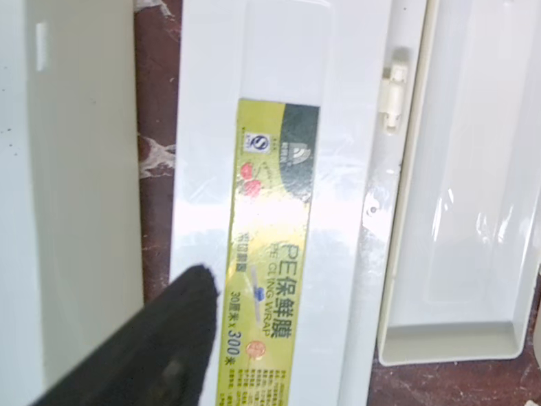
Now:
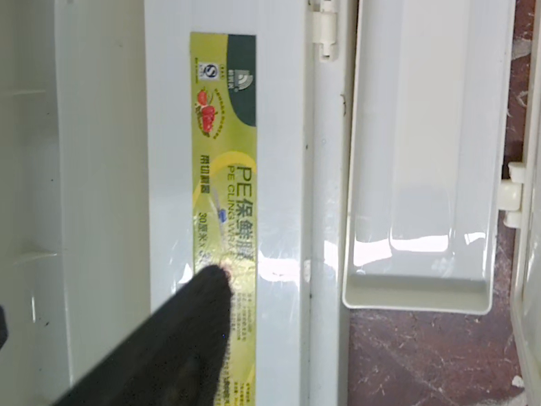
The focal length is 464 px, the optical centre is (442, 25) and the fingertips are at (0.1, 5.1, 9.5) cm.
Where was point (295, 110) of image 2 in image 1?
[357, 187]
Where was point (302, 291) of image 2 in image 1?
[341, 361]
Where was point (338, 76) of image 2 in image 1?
[399, 145]
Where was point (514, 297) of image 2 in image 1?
out of view
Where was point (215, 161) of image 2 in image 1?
[255, 239]
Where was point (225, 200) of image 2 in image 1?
[264, 279]
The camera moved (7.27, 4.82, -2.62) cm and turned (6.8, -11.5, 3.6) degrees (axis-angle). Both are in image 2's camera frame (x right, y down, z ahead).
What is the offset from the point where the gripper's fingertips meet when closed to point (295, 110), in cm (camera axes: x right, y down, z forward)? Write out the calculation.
Match in image 1: (357, 187)
Lens distortion: small
With the camera's turn undone = (357, 187) rotated by (-6.8, 11.5, -3.6) degrees = (462, 251)
Shift in x = 462 − 295 = 167 px
Pixels from centre = 462 − 442 = 20 px
Depth = (focal length × move right − pixels from centre × move ahead) / shift = (464 × 7.27 − 20 × (-2.62)) / 167 = (3373.28 − (-52.4)) / 167 = 3425.68 / 167 = 20.5 cm
Right of the camera ≈ -6.5 cm
Down from the camera ≈ 3.5 cm
Offset = (right, down, depth) − fingertips = (-6.5, 3.5, 20.5) − (0.1, 5.1, 9.5) = (-6.6, -1.6, 11.0) cm
Between the fingers? no
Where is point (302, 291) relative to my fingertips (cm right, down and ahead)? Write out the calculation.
Match in image 1: (341, 361)
Lens distortion: small
With the camera's turn undone = (341, 361) rotated by (-6.8, 11.5, -3.6) degrees = (455, 449)
Shift in y = 449 − 291 = 158 px
Pixels from centre = 449 − 25 = 424 px
Depth = (focal length × move down − pixels from centre × move ahead) / shift = (464 × 4.82 − 424 × (-2.62)) / 158 = (2236.48 − (-1110.88)) / 158 = 3347.36 / 158 = 21.2 cm
Right of the camera ≈ -6.4 cm
Down from the camera ≈ 11.3 cm
Offset = (right, down, depth) − fingertips = (-6.4, 11.3, 21.2) − (0.1, 5.1, 9.5) = (-6.5, 6.2, 11.7) cm
Between the fingers? no
